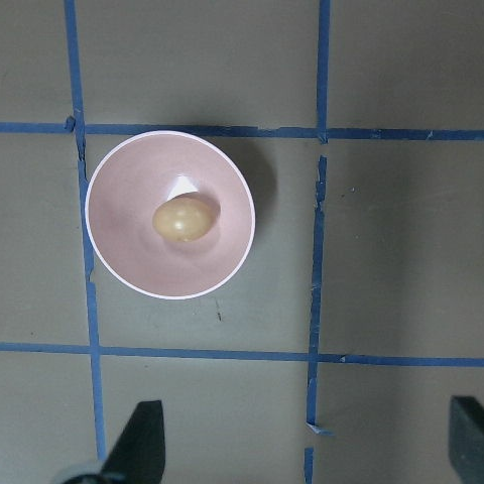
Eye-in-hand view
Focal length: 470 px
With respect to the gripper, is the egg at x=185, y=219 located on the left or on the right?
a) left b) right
a)
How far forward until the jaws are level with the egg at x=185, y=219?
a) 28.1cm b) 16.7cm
a)
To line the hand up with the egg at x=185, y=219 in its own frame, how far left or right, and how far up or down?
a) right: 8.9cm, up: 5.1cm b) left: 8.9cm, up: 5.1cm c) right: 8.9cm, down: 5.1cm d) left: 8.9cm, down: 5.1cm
b)
